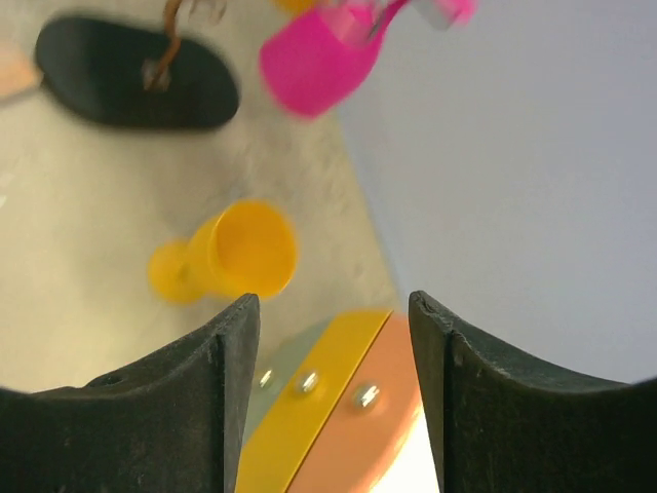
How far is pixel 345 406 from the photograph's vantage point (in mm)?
351

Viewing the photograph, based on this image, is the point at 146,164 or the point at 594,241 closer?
the point at 146,164

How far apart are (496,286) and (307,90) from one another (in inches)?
16.91

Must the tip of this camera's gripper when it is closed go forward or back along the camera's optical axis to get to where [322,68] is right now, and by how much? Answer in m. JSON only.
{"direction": "forward", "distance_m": 0.184}

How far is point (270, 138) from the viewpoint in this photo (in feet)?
1.895

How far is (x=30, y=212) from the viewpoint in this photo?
0.371 metres

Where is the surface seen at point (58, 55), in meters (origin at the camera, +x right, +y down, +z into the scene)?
(-0.272, -0.192, 0.391)

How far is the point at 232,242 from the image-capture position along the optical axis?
1.302 feet

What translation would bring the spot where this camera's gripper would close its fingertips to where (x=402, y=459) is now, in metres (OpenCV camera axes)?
(0.051, 0.138, 0.146)

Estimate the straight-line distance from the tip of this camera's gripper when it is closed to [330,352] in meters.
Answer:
0.289

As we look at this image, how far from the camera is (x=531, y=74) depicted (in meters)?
0.496

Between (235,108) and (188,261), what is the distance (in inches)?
10.01

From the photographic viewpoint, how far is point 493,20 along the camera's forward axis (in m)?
0.501

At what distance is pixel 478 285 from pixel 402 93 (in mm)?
320

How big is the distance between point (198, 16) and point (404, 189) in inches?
15.20

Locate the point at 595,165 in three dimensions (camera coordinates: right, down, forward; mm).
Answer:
(318, -105, 486)

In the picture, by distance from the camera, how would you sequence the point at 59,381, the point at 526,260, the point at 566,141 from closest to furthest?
the point at 59,381, the point at 566,141, the point at 526,260

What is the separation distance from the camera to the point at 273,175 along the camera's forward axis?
572 millimetres

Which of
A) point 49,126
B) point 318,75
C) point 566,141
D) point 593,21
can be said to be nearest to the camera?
point 318,75

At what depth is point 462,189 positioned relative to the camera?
60.3cm

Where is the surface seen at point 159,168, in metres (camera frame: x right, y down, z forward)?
(-0.202, -0.095, 0.461)

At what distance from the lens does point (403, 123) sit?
62.7cm

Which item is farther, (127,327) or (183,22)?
(183,22)

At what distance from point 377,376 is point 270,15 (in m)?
0.553

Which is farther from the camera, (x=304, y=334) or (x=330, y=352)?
(x=304, y=334)

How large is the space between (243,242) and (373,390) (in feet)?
0.600

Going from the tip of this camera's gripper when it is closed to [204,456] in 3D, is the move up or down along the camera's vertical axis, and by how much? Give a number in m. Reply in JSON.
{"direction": "down", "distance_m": 0.027}
